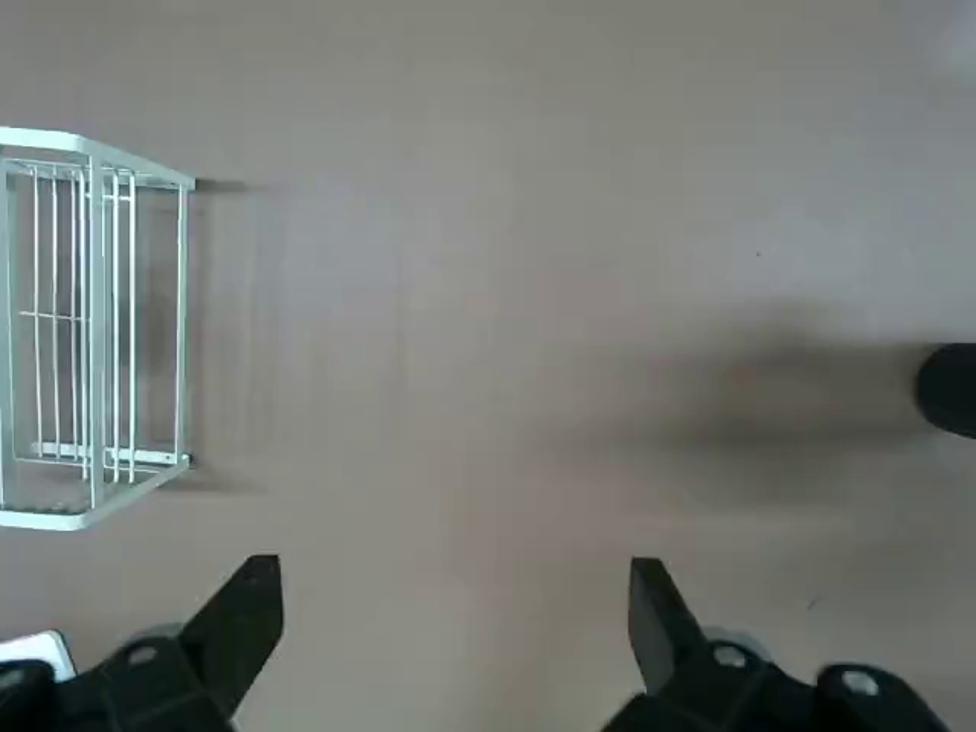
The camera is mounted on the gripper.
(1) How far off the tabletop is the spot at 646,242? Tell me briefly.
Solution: It's 0.000 m up.
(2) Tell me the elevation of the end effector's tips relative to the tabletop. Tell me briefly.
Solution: I'd estimate 0.483 m.
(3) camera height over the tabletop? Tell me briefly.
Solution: The camera is at 0.631 m.
